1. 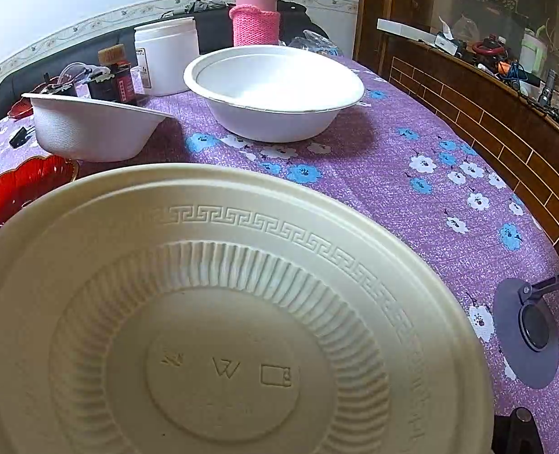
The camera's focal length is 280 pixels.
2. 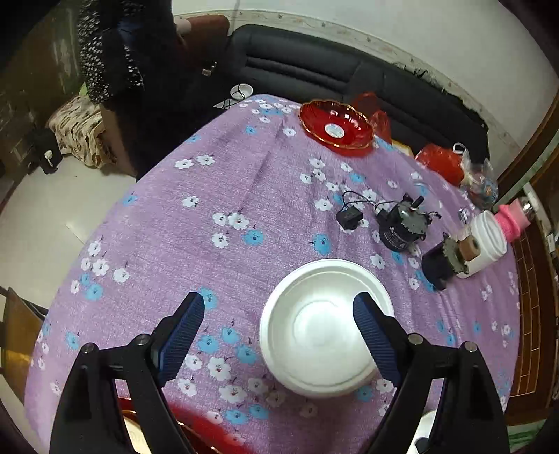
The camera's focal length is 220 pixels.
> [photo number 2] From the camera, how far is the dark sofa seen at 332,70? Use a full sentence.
The dark sofa seen at 332,70 has a depth from the camera of 907 mm.
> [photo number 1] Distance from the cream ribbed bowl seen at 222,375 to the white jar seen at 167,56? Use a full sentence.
The distance separating the white jar seen at 167,56 and the cream ribbed bowl seen at 222,375 is roughly 356 mm.
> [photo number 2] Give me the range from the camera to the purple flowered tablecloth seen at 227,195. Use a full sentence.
The distance between the camera and the purple flowered tablecloth seen at 227,195 comes out to 284 mm.
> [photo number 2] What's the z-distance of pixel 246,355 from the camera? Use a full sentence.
The depth of pixel 246,355 is 193 mm.
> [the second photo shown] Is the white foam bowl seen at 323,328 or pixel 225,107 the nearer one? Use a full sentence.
Out of the white foam bowl seen at 323,328 and pixel 225,107, closest to the camera is the white foam bowl seen at 323,328.
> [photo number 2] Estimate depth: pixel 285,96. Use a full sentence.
The distance between the lens and pixel 285,96 is 1057 mm.
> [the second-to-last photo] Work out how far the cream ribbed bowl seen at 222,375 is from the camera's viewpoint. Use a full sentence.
Relative to the camera, the cream ribbed bowl seen at 222,375 sits at a depth of 89 mm.
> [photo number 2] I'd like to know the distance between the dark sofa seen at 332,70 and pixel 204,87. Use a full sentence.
The straight-line distance between the dark sofa seen at 332,70 and pixel 204,87 is 744 mm.
